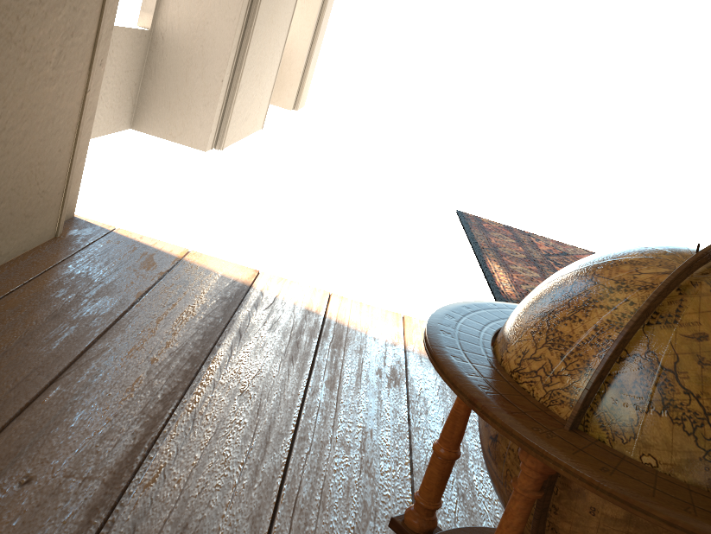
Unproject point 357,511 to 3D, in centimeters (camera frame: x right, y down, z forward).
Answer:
(1, 92, 287)

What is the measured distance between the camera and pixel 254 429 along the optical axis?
3.21 m

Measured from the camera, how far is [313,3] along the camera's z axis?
15.9 m

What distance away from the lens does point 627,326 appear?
160cm

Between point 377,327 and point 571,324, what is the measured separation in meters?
3.19

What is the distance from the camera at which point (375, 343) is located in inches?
182

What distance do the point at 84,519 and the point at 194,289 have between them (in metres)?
2.27

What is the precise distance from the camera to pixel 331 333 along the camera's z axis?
4.55 m

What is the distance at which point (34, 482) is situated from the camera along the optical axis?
2470 millimetres

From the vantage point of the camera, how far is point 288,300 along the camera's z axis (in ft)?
16.0

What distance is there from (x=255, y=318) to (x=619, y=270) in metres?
2.88

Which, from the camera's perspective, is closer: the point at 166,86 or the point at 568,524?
the point at 568,524

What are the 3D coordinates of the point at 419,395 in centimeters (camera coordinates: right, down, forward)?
(34, 68, 407)

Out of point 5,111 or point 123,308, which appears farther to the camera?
point 123,308

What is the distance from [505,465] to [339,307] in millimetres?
3275

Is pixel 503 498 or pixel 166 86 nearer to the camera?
pixel 503 498

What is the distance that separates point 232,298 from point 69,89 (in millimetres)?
1492

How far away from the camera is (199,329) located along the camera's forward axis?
402 cm

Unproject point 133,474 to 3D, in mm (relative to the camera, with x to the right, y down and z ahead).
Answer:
(-778, 728, 2681)

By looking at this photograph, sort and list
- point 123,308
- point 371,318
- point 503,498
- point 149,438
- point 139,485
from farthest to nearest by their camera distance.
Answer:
point 371,318
point 123,308
point 149,438
point 139,485
point 503,498

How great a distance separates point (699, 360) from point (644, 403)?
0.14 meters

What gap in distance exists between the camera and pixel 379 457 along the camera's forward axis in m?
3.32

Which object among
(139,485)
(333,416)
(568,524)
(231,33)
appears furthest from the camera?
(231,33)
